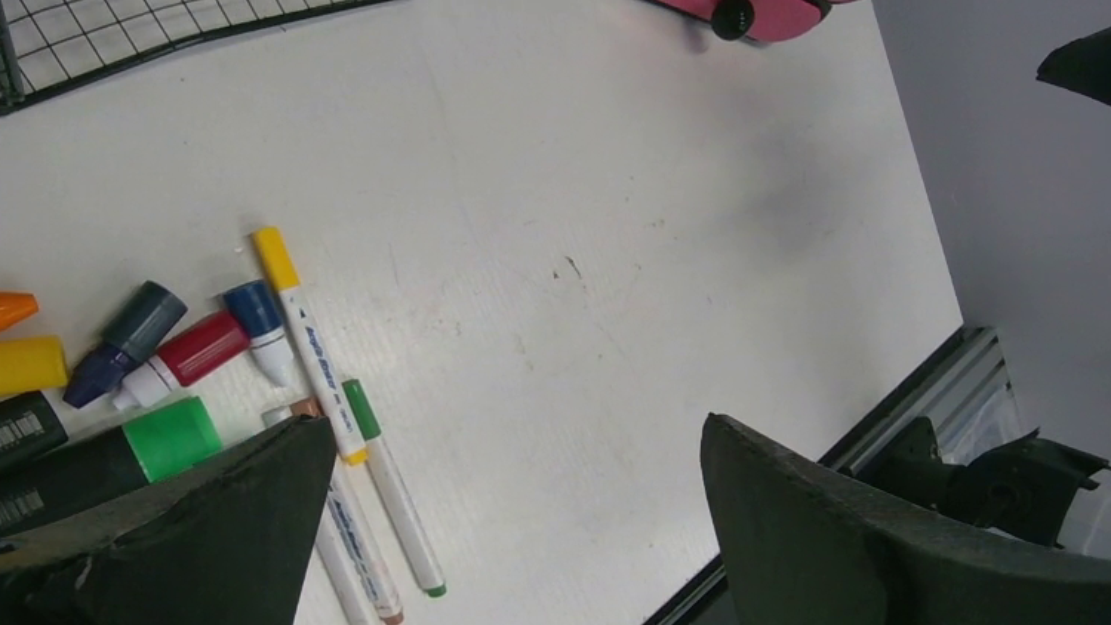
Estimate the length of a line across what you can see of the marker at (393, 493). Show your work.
Actual size ≈ 12.3 cm
Endpoints: (345, 381), (438, 596)
Size in pixels = √((438 − 345)² + (596 − 381)²) = 234 px
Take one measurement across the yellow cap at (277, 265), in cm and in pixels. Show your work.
Actual size ≈ 3.1 cm
Endpoints: (262, 228), (287, 288)
Size in pixels = √((287 − 262)² + (288 − 228)²) = 65 px
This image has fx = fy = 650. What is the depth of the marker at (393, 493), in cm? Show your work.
Depth = focal length × actual size / size in pixels = 650 × 12.3 / 234 = 34.2 cm
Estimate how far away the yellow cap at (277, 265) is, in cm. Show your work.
Depth = focal length × actual size / size in pixels = 650 × 3.1 / 65 = 31.0 cm
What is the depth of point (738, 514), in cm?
12.3
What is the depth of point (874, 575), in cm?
7.5
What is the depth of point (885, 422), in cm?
59.6
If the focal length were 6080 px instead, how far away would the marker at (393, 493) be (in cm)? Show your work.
Depth = focal length × actual size / size in pixels = 6080 × 12.3 / 234 = 319.6 cm
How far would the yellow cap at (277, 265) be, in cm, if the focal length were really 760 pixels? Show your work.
Depth = focal length × actual size / size in pixels = 760 × 3.1 / 65 = 36.2 cm
